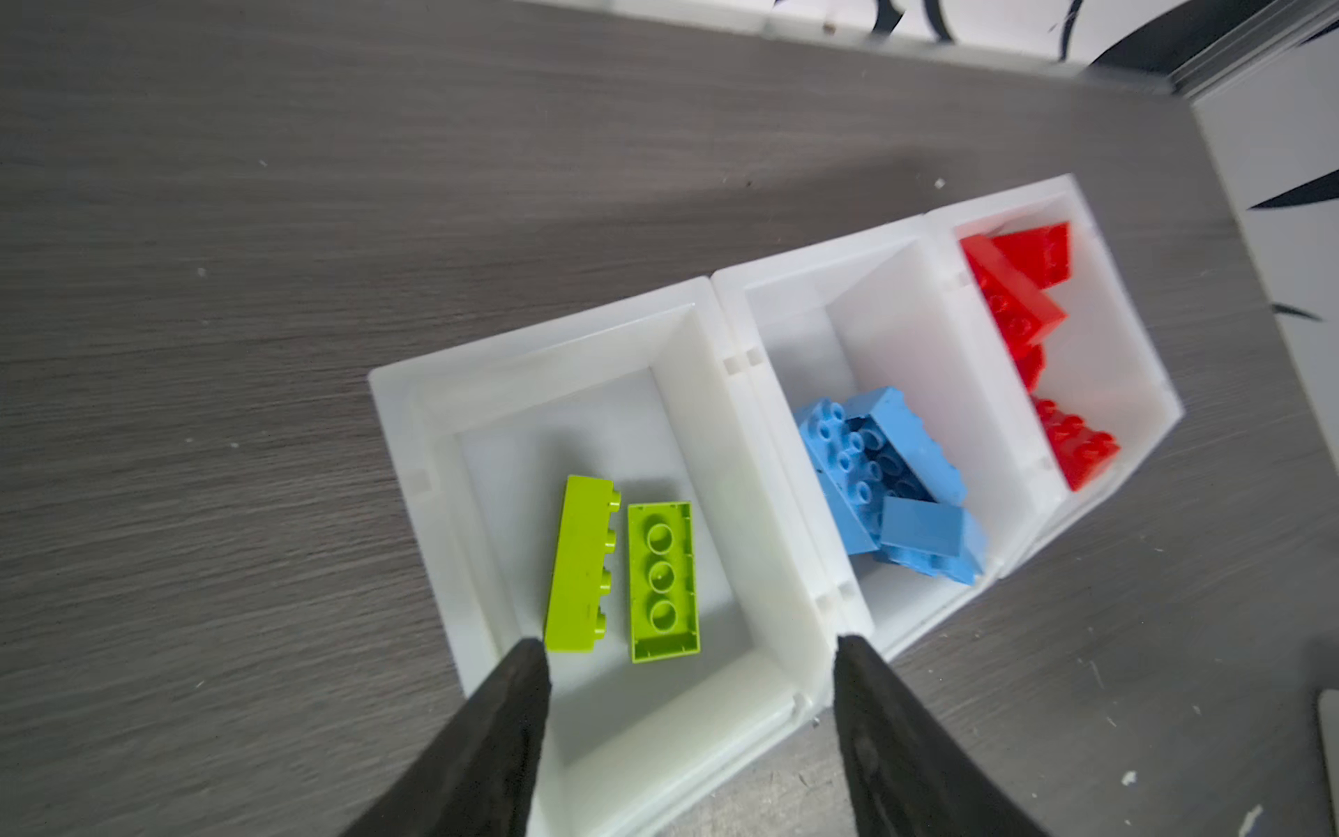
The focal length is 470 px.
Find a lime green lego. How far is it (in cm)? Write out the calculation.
Location: (662, 585)
Edges: (629, 583), (694, 580)
Span in the image = √((694 − 629)² + (583 − 580)²) = 65 px
Real span ≈ 3.2 cm
Distance from the camera = focal length × real span / span in the image = 470 × 3.2 / 65 = 23.1 cm
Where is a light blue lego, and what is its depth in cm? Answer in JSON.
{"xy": [932, 538], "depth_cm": 19.1}
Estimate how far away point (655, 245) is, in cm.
27.1
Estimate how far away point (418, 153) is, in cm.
24.3
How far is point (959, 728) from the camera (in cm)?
26.4
